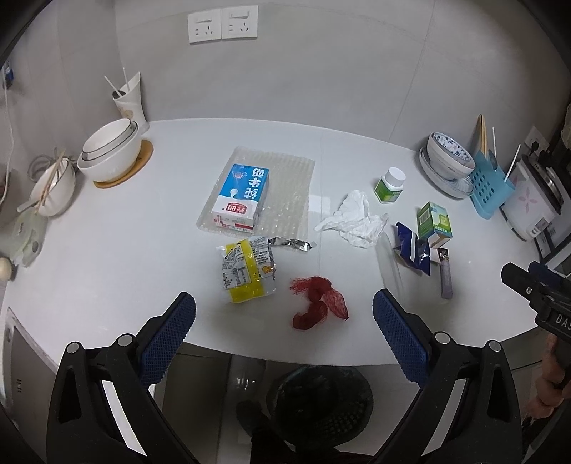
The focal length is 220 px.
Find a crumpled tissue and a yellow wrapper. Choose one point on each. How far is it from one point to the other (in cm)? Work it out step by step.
Crumpled tissue: pixel (357, 221), depth ≈ 34.4 cm
Yellow wrapper: pixel (247, 270), depth ≈ 28.2 cm
Gap across the image ≈ 18.0 cm
Depth gap = 34.4 - 28.2 = 6.2 cm
Straight-line distance = sqrt(gap across the image^2 + depth gap^2) = sqrt(18.0^2 + 6.2^2) = 19.0 cm
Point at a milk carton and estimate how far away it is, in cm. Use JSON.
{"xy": [239, 196], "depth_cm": 32.2}
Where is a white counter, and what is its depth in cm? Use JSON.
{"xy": [106, 257], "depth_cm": 29.4}
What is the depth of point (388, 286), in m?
0.308
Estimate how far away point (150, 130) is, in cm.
51.1
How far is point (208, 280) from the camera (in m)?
0.295
